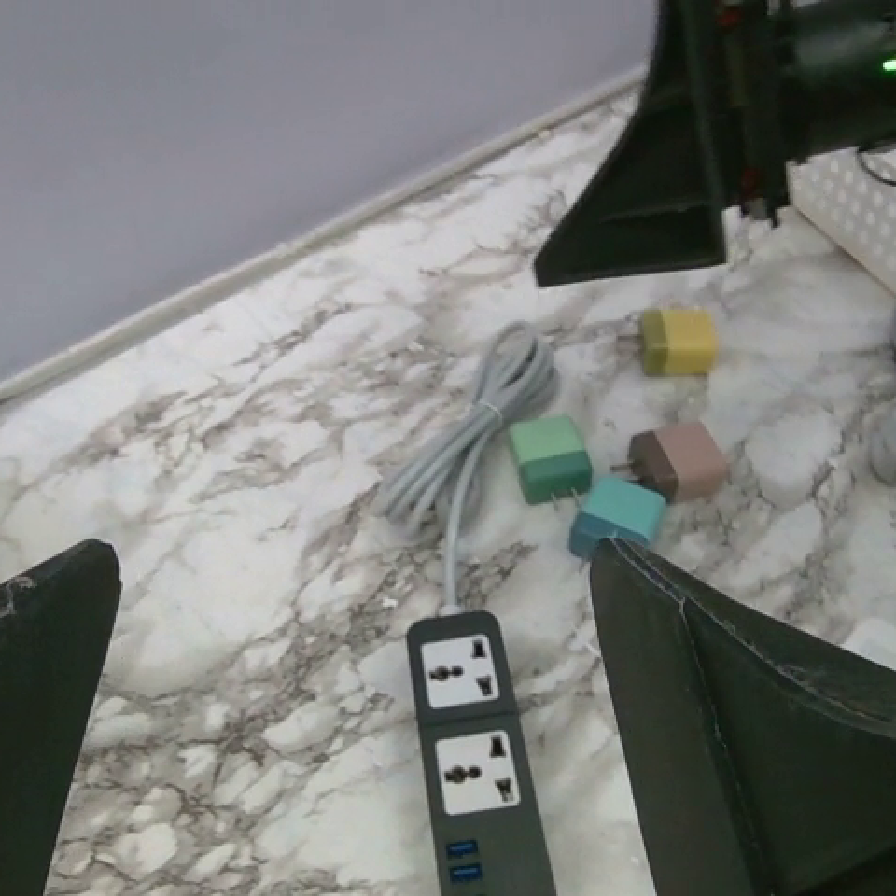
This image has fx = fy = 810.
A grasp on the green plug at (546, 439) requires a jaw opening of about 0.042 metres.
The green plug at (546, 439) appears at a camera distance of 0.486 metres.
